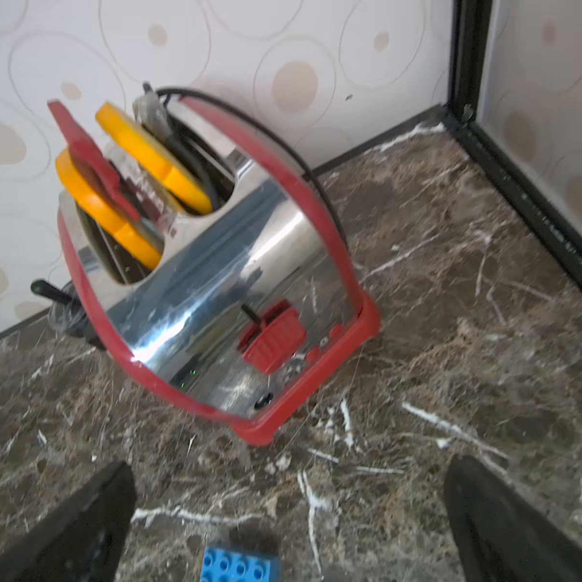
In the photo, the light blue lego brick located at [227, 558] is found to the left of the gripper.
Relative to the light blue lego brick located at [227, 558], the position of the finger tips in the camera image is higher.
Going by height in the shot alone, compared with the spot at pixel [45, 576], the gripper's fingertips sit higher.
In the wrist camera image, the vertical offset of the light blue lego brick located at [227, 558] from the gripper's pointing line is 228 mm down.
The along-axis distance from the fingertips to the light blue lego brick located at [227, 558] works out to 90 mm.
